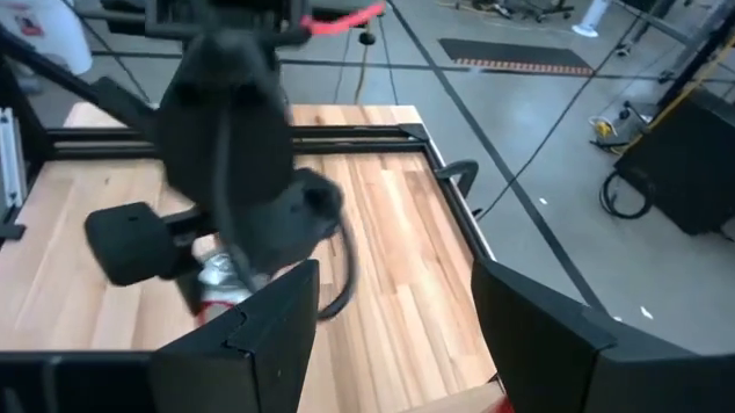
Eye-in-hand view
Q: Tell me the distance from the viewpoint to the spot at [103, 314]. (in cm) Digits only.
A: 49.2
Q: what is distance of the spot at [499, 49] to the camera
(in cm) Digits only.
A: 352.4
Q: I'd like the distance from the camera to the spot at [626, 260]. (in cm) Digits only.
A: 190.1
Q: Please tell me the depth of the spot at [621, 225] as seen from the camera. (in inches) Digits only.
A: 81.8
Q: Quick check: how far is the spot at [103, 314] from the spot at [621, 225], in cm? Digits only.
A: 237.3
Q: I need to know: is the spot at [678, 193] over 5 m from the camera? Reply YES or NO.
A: NO
